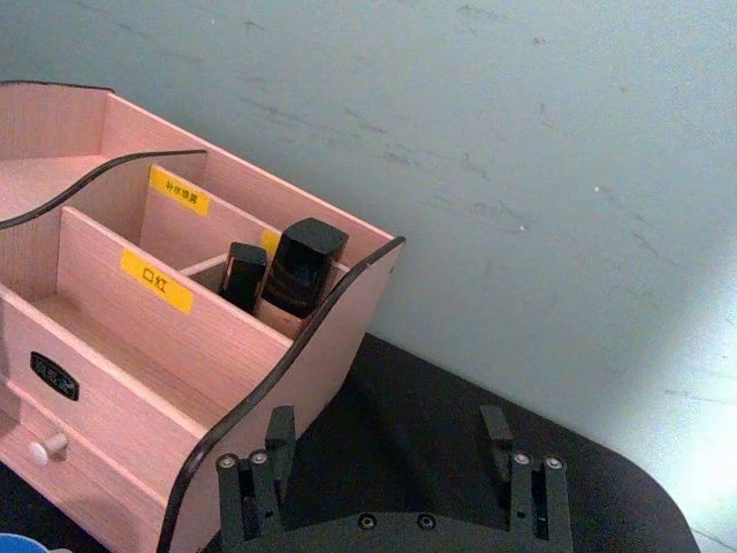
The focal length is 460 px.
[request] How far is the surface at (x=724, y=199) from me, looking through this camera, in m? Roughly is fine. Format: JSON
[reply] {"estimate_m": 0.33}
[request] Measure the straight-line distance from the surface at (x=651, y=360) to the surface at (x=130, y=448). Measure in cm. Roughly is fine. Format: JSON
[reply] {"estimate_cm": 39}
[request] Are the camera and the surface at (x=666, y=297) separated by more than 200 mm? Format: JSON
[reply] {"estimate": true}
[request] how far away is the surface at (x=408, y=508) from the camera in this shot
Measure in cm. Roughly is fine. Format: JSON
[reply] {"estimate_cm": 29}
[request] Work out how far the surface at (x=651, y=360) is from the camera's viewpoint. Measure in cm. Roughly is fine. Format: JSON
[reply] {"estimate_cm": 38}
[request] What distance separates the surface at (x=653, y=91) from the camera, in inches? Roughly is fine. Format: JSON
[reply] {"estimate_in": 12}
